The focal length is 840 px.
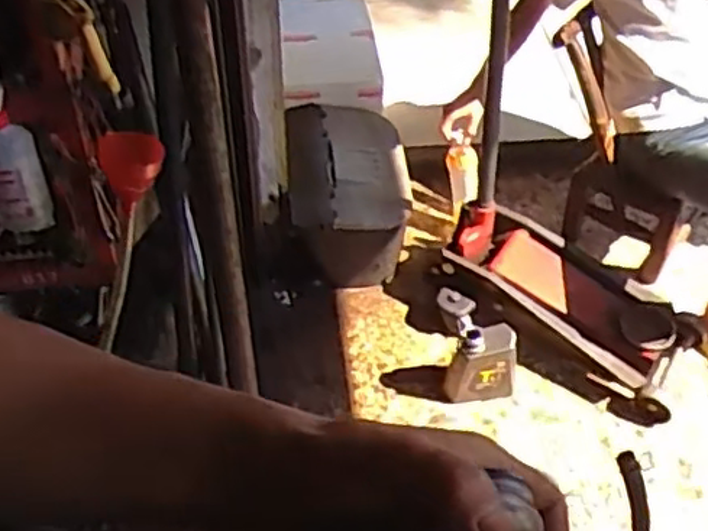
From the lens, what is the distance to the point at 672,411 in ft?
5.17

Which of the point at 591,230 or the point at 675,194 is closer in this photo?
the point at 675,194

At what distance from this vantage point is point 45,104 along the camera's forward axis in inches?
40.89

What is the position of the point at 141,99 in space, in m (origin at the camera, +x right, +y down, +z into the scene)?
(-0.346, -0.271, 1.398)

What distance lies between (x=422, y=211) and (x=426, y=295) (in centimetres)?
27.0

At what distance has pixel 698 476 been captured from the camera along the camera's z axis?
1503 millimetres

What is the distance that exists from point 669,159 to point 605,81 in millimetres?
234

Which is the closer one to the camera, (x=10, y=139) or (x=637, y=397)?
(x=10, y=139)

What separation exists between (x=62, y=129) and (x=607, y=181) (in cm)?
109.6

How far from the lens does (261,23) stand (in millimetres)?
1403

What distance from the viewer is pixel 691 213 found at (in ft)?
5.99

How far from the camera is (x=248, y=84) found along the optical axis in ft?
4.84

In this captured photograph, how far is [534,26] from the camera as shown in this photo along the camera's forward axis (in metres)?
1.80

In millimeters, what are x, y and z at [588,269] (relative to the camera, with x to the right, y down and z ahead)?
(472, 9, 1676)

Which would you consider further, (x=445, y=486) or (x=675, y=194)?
(x=675, y=194)

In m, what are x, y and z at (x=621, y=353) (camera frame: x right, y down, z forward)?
(0.509, 0.168, 1.581)

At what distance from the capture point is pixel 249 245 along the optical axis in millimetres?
1724

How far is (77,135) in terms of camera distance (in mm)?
1061

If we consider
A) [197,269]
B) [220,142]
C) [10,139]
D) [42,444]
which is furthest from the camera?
[197,269]

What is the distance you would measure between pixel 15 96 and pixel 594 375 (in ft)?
3.69

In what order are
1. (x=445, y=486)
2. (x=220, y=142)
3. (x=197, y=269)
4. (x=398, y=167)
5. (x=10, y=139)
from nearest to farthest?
(x=445, y=486)
(x=10, y=139)
(x=220, y=142)
(x=197, y=269)
(x=398, y=167)

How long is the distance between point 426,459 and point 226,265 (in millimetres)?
1050

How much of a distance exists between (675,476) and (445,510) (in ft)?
4.45
